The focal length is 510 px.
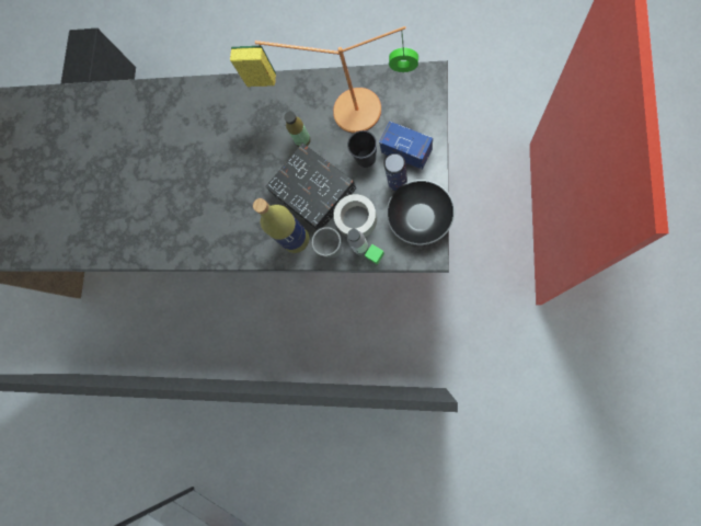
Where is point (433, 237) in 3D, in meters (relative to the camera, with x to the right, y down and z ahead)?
(0.213, -0.066, 1.299)

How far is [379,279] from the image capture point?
1.934 meters

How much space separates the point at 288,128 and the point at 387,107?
0.290 meters

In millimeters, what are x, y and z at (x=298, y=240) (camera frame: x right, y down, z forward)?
(-133, -57, 1290)

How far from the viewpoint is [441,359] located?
1.839 m

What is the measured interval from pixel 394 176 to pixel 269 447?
1161mm

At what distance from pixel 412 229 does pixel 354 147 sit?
271 millimetres

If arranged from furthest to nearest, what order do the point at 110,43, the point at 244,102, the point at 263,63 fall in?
the point at 110,43 → the point at 244,102 → the point at 263,63

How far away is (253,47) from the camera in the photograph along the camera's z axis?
115.3 cm

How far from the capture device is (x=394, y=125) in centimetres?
132.4

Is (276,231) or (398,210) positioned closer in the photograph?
(276,231)

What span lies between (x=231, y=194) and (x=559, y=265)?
3.214 feet

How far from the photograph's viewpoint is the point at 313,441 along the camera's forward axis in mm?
1851

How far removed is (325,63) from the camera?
2.158 m

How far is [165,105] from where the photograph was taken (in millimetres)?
1527

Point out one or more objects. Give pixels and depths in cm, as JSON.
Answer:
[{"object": "bowl", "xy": [421, 212], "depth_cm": 133.6}, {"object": "cup", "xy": [326, 242], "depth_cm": 135.8}, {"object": "box", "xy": [310, 186], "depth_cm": 133.7}, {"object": "sponge", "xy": [253, 66], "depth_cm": 117.3}]

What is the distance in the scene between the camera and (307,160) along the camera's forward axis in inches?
53.31

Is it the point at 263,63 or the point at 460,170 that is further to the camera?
the point at 460,170
